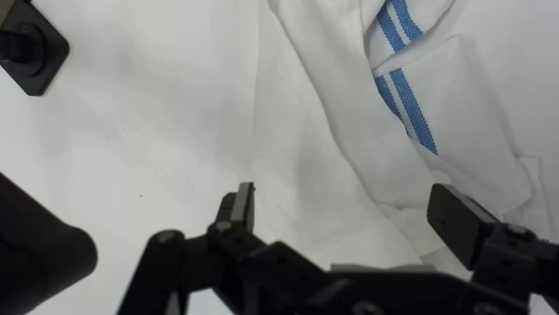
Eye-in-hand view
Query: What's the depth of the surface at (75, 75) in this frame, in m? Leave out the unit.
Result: 0.349
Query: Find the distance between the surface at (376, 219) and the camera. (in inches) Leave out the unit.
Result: 8.7
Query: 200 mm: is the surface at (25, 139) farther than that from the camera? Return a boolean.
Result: True
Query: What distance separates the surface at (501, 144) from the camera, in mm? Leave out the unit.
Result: 231
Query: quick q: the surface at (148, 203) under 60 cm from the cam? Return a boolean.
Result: True
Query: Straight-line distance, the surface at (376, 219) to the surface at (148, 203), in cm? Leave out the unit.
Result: 24.1
